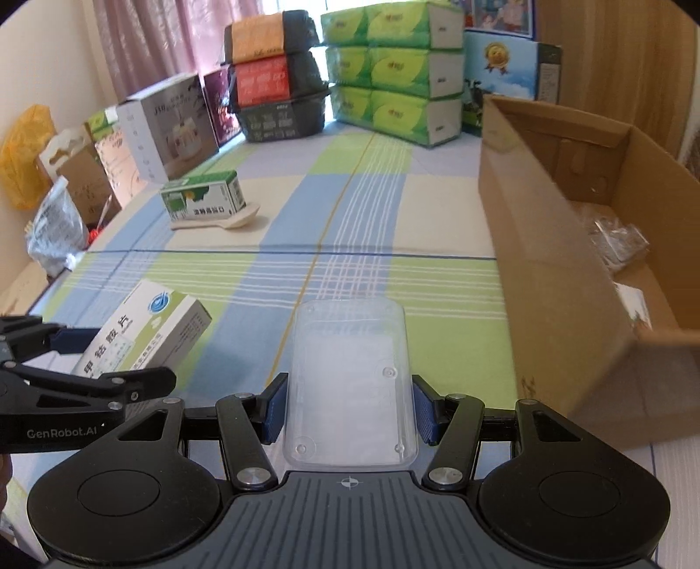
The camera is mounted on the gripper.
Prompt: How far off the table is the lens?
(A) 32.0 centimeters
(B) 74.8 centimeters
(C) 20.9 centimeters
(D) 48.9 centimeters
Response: C

